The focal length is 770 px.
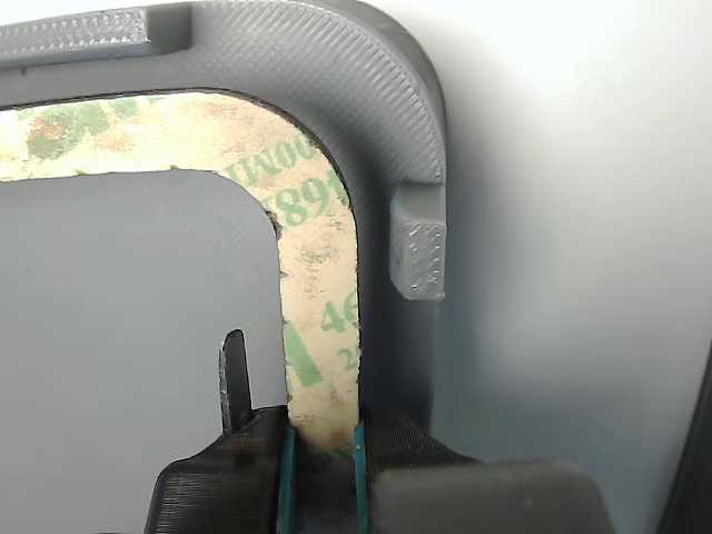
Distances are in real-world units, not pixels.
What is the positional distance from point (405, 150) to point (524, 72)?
0.06 m

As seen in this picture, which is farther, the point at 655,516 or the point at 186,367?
the point at 655,516

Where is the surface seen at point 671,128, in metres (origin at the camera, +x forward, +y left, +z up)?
(0.170, -0.074, 0.038)

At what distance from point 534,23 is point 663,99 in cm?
3.7

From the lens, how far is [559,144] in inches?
6.86

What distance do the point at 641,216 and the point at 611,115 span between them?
2.7 cm

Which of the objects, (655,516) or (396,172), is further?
(655,516)

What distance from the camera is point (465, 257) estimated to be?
18.7cm

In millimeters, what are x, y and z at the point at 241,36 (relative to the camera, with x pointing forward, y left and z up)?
(120, 21, 41)

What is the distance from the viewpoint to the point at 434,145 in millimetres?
129

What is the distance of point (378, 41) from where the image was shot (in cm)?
11.9

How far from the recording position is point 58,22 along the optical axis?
0.10 m

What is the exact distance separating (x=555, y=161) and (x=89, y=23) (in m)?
0.11

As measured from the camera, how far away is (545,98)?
6.71 inches

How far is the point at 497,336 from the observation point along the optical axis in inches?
7.66

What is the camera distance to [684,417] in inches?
7.87

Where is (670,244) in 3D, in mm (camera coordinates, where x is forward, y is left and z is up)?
(181, -77, 10)

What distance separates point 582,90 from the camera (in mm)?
169

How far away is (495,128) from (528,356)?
6.1cm

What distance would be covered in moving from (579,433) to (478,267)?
0.190 feet

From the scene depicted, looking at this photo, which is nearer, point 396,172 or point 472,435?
point 396,172
